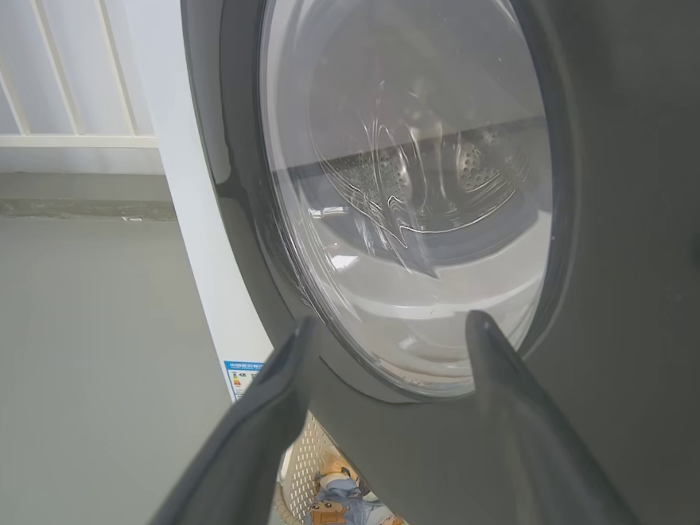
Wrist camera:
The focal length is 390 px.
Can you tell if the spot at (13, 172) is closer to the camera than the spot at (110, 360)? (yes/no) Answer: No
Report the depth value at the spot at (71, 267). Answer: Approximately 1079 millimeters
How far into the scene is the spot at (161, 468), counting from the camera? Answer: Approximately 603 millimeters
